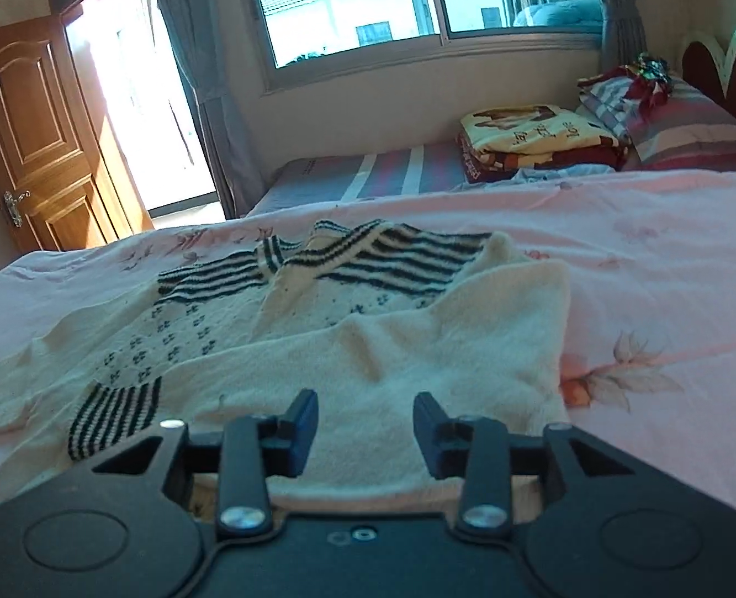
How far apart are the folded yellow blanket at (532, 131) and the wide bed at (682, 269) in real space, point to point? Roughly is fine. Don't use digits.
=> one hundred eleven centimetres
Estimate the camera's range to the folded yellow blanket at (532, 131). Roughly is fine. Don't use digits.
=> one hundred twenty centimetres
For this image, is the striped pillow at (682, 121) less than 200 centimetres away from the camera? Yes or no?
=> yes
Could you work out the distance between the striped pillow at (682, 121) and the striped mattress at (366, 176)? Roughly is fine. Don't use digits.
=> one hundred fifteen centimetres
How much distance separates the camera from the wide bed at (682, 269)? Roughly is fine. Don't use digits.
=> twenty-six centimetres
Tell me the distance from the camera to the striped mattress at (366, 176). Roughly is fine. Don't use digits.
=> one hundred fifty-three centimetres
I want to know how far pixel (309, 365) is from pixel (672, 114). Roughly is fine. Don't use digits.
=> one hundred thirty-two centimetres
How far is pixel (309, 365) from where the picture was taken? Roughly is fine. Don't use digits.
=> twenty-seven centimetres
